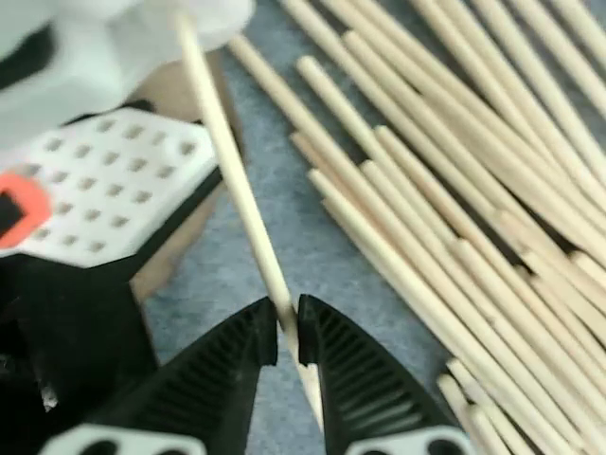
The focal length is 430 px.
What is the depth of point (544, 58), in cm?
14.2
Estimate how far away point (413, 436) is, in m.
0.08
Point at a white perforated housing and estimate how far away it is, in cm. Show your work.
Position in the image: (116, 171)
Edges: (82, 121), (123, 257)
Size in the image = √((123 - 82)² + (257 - 121)²) = 142 px
Real size ≈ 4.7 cm
Distance = focal length × real size / size in the image = 430 × 4.7 / 142 = 14.2 cm
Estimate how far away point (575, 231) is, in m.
0.14
